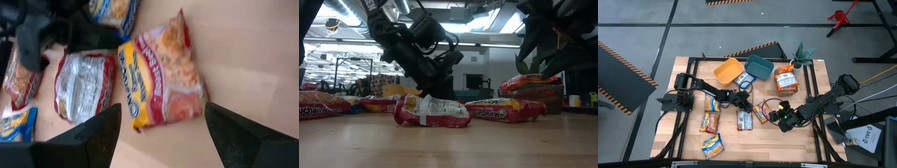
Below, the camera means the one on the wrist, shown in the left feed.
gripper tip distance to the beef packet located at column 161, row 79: 0.063 m
